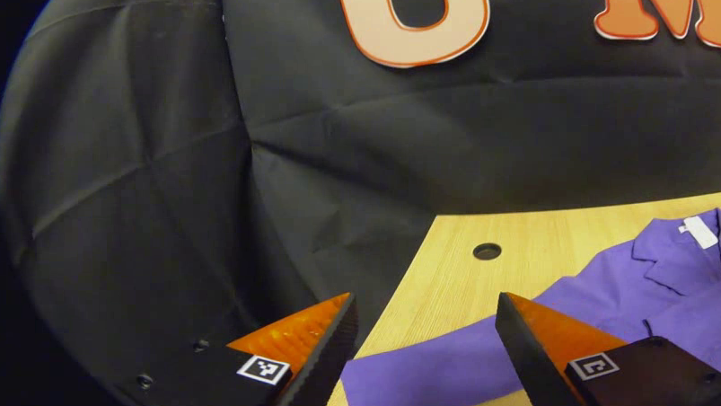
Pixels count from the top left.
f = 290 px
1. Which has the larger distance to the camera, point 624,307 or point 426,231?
Point 426,231 lies farther out.
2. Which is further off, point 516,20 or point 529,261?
That would be point 529,261.
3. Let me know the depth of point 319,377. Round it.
It's about 0.09 m away.
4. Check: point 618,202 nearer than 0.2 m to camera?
Nope.
